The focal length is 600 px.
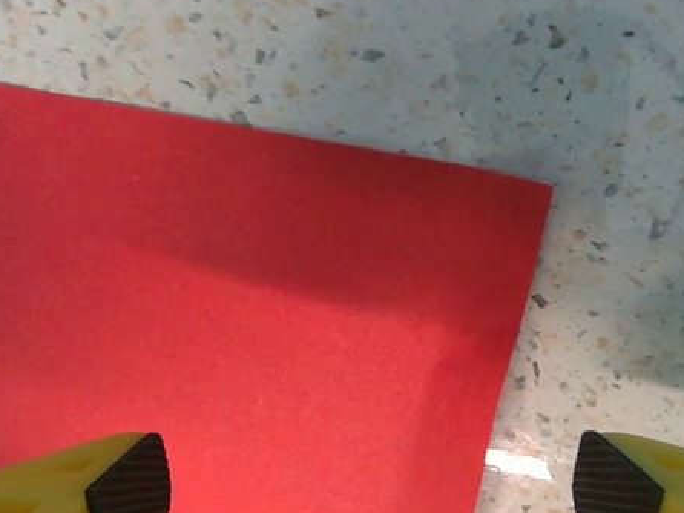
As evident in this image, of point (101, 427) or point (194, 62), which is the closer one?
point (194, 62)

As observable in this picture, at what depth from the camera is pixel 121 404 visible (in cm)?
14.2

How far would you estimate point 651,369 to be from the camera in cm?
10.5

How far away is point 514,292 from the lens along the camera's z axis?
0.354 feet

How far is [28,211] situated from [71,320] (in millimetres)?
26

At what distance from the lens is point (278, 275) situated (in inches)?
4.76

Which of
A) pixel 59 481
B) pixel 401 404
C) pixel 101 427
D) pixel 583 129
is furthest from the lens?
pixel 101 427

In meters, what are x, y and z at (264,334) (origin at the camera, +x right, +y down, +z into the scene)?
(-0.016, 0.016, 0.125)

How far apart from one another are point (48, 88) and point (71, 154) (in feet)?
0.046

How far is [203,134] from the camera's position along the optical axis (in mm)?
117

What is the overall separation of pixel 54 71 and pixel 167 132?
2.8cm

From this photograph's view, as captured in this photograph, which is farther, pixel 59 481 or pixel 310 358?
pixel 310 358

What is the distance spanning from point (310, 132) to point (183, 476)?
8.6 centimetres

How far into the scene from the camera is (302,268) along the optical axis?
119 mm

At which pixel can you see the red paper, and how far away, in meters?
(206, 329), 0.129 meters

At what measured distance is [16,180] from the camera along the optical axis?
13.4 cm

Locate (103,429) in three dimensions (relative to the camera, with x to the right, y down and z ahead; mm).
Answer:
(-57, 41, 145)

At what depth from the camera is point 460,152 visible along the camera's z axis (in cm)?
10.4
